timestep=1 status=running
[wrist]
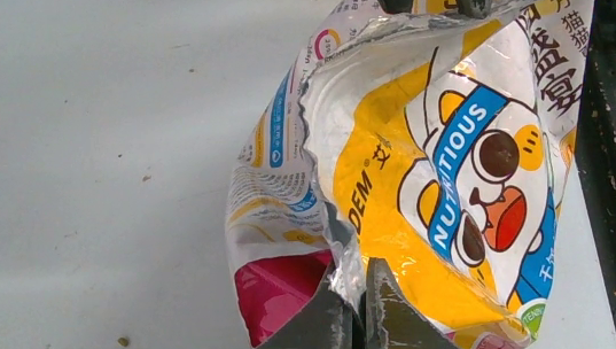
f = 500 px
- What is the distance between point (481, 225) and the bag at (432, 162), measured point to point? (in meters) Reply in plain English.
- As the crow flies, point (481, 225) to the bag at (432, 162) is 0.045 m.
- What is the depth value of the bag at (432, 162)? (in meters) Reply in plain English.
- The bag at (432, 162) appears at a camera distance of 0.204 m.
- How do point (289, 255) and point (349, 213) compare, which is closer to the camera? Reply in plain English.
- Between point (289, 255) and point (349, 213), the lens is nearest to point (349, 213).
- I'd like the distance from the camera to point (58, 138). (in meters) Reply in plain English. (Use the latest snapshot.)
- From the lens, point (58, 138) is about 0.575 m away.
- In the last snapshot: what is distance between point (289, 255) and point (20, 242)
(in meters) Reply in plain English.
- distance from point (289, 255) to point (20, 242) is roughly 0.425 m
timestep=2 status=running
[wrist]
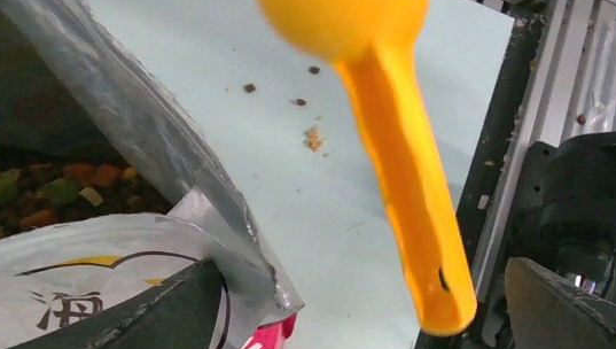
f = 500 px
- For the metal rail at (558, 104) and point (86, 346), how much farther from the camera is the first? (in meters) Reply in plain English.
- The extra depth of the metal rail at (558, 104) over point (86, 346) is 0.388 m.
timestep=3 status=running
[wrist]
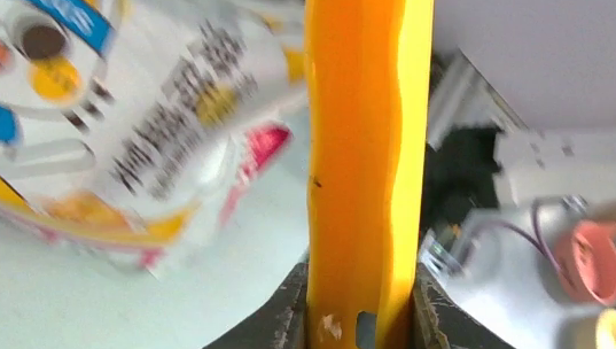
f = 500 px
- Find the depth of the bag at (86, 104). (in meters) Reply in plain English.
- From the look of it, the bag at (86, 104) is 0.287 m from the camera.
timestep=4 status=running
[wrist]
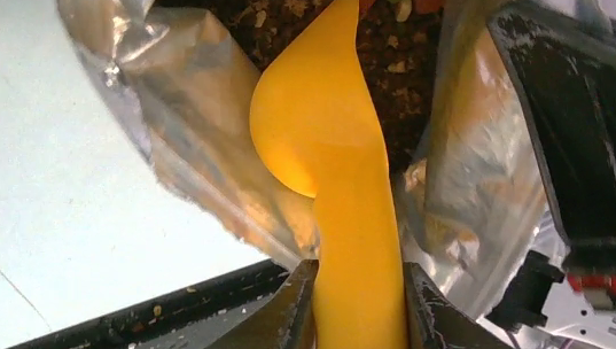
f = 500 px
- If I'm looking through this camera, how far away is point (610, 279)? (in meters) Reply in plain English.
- The depth of point (610, 279) is 0.137 m.
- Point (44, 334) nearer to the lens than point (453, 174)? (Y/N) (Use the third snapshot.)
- Y.
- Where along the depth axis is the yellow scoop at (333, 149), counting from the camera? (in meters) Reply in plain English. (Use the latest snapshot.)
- From the lens, the yellow scoop at (333, 149) is about 0.155 m away.
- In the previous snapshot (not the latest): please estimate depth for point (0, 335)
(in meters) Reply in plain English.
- Looking through the camera, point (0, 335) is about 0.363 m away.
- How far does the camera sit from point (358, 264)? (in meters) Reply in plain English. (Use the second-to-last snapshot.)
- Point (358, 264) is at a depth of 0.103 m.
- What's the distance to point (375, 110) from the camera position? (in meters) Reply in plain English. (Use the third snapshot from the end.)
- The scene depth at point (375, 110) is 0.183 m.
